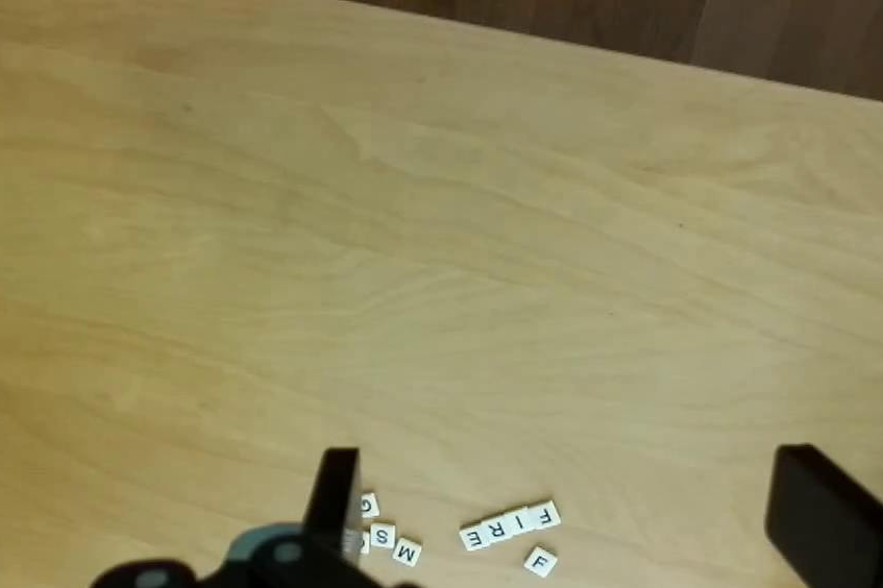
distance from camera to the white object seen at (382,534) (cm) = 59.6
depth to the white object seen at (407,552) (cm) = 60.0
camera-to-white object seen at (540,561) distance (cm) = 58.0
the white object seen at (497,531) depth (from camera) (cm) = 57.5
